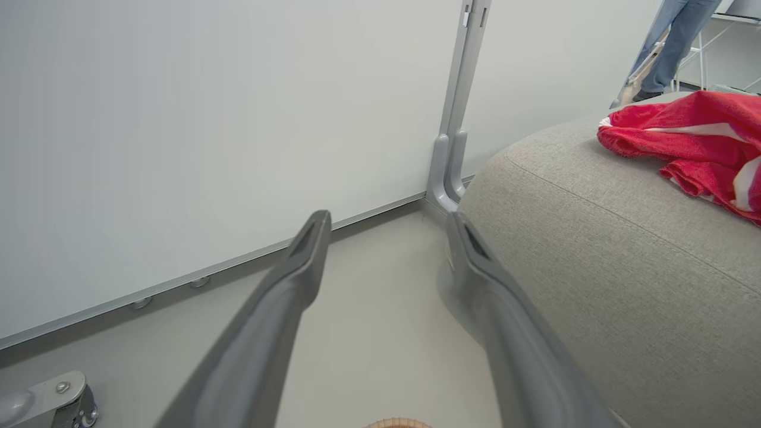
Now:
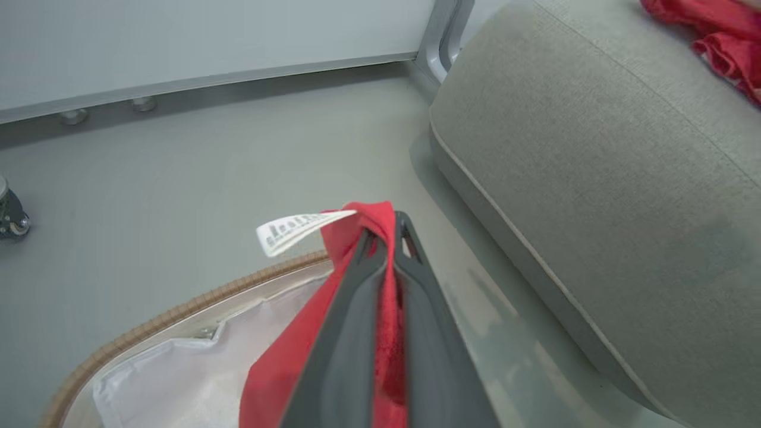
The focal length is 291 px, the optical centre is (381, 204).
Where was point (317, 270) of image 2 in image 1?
out of view
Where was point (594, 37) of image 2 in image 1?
[568, 185]
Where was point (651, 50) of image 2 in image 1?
[621, 188]
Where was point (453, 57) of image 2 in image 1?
[458, 190]
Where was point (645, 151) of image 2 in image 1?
[649, 280]
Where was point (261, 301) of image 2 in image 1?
out of view
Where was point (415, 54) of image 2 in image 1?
[424, 193]
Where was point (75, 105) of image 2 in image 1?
[147, 294]
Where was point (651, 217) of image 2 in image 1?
[681, 343]
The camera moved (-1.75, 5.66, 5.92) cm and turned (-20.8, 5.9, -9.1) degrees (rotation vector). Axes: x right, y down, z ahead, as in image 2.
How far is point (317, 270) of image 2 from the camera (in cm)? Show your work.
Same point in image 1: out of view, so can't triangulate
Estimated depth ≈ 29.1 cm
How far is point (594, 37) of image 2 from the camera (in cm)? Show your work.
Same point in image 1: (568, 185)
Lens distortion: too large to triangulate
Estimated depth ≈ 29.3 cm
